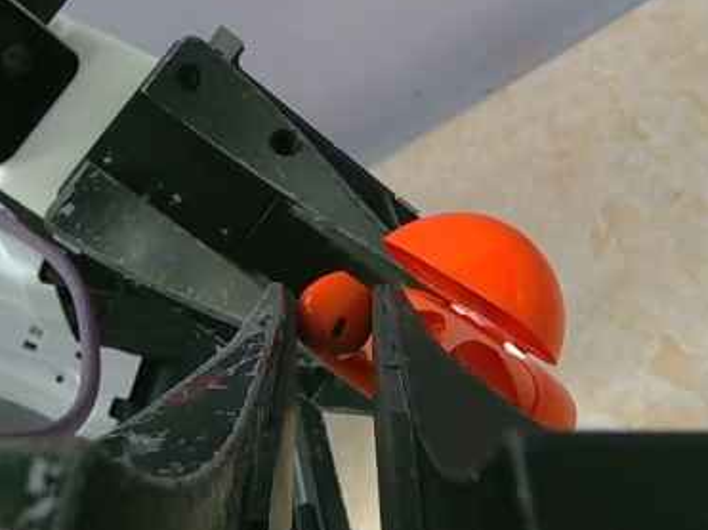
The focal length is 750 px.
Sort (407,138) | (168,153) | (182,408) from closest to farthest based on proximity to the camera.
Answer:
(182,408) < (168,153) < (407,138)

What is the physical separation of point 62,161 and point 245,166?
2.28 inches

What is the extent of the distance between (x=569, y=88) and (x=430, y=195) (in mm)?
157

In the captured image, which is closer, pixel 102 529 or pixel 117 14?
pixel 102 529

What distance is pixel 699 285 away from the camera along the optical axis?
49.7 cm

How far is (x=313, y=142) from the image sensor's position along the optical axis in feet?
0.679

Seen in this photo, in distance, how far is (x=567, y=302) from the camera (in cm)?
54.1

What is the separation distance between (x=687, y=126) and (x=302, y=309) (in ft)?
1.697

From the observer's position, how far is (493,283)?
0.450 ft

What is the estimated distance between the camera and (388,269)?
181 millimetres

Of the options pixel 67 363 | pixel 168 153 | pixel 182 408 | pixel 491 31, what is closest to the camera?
pixel 182 408

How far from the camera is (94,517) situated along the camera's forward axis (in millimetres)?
34

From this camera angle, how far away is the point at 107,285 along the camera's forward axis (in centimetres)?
33.3

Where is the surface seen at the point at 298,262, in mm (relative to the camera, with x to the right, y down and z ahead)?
(-16, -1, 222)

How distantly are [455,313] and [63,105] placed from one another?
134 millimetres

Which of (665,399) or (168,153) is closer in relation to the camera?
(168,153)

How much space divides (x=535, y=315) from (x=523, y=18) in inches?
26.11

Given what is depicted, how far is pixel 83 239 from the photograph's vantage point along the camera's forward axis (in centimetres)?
19.9

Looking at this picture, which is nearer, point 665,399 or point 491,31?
point 665,399

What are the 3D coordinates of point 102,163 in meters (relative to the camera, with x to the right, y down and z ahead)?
(-0.070, -0.029, 0.208)

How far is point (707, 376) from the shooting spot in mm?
462

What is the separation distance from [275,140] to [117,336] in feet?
0.638

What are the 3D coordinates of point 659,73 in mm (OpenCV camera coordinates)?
(258, -162, 615)
